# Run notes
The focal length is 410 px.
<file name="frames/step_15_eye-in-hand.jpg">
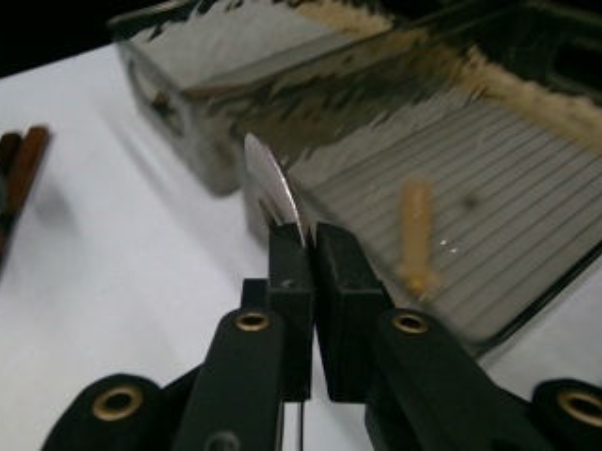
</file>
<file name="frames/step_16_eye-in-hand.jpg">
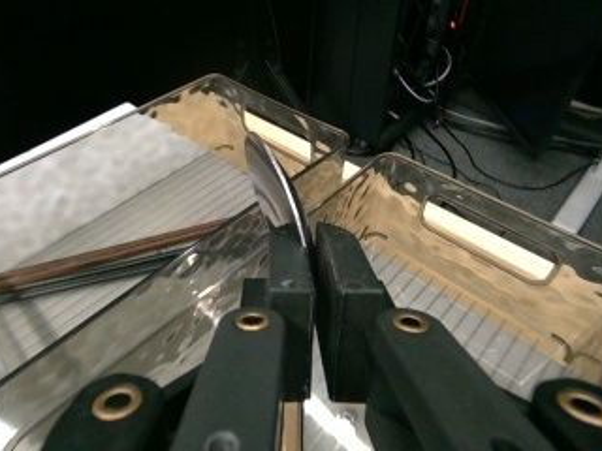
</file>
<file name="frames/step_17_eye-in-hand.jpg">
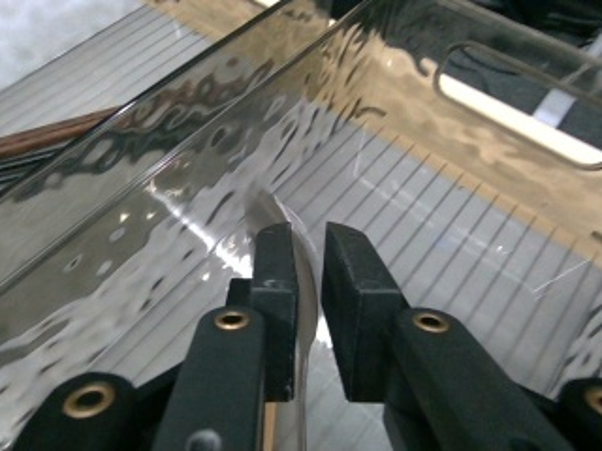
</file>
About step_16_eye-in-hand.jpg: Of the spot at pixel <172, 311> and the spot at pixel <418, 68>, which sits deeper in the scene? the spot at pixel <418, 68>
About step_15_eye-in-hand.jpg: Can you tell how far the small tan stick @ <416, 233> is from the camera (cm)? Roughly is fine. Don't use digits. twenty-four centimetres
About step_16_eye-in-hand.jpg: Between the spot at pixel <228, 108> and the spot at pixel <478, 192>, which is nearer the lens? the spot at pixel <478, 192>
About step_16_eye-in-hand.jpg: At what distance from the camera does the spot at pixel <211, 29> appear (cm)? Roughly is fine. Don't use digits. one hundred fourteen centimetres
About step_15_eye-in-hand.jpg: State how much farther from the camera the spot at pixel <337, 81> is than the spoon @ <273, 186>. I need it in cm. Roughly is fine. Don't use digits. fourteen centimetres
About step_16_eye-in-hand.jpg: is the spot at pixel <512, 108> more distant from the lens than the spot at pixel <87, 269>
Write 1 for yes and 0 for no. 1
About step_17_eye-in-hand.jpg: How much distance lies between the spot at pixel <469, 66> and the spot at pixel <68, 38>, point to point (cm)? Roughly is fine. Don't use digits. twenty-four centimetres
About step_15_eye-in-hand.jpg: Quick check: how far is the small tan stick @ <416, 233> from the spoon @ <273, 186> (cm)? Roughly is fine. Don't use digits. fifteen centimetres
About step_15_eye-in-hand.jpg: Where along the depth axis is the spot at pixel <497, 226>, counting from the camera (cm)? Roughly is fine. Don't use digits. twenty-six centimetres
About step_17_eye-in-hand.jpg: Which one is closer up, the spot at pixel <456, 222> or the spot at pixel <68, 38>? the spot at pixel <456, 222>
